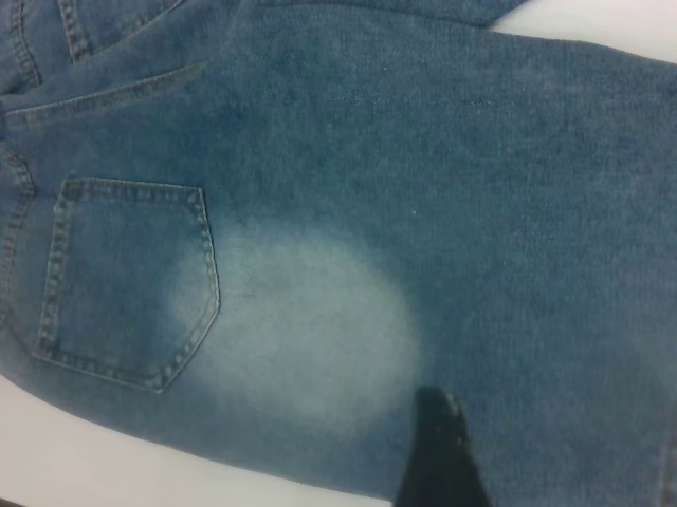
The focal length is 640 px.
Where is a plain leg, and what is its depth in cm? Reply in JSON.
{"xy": [316, 317], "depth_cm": 33.9}
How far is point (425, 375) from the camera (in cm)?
30.9
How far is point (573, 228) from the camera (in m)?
0.29
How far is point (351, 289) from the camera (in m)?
0.33
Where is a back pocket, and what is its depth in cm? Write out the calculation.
Location: (128, 275)
Edges: (117, 383), (148, 183)
Span in the image = sqrt((148 - 117)^2 + (383 - 183)^2) = 202 px
Real span ≈ 12.4 cm
Distance = focal length * real span / span in the image = 640 * 12.4 / 202 = 39.3 cm
